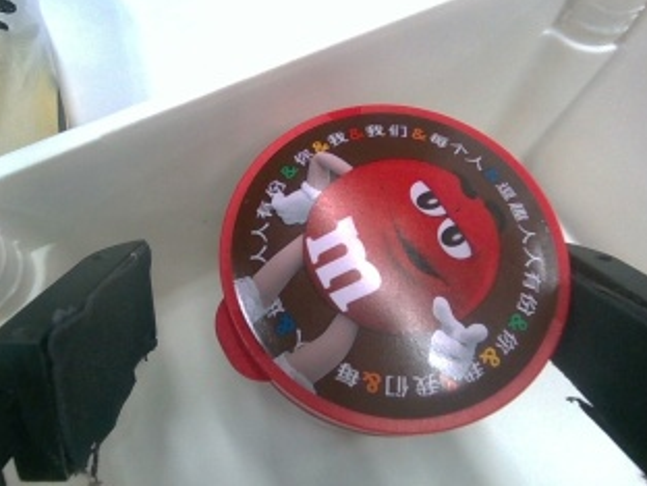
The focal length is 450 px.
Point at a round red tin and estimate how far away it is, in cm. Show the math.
Position in the image: (395, 268)
Opposite edges: (220, 270), (567, 270)
Apparent size = 567 - 220 = 347 px
True size ≈ 6.1 cm
Distance = focal length · true size / apparent size = 450 · 6.1 / 347 = 7.9 cm
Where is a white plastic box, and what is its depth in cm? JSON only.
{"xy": [123, 133], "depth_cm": 8.8}
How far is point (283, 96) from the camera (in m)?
0.101
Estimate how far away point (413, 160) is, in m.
0.088
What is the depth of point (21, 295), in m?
0.095
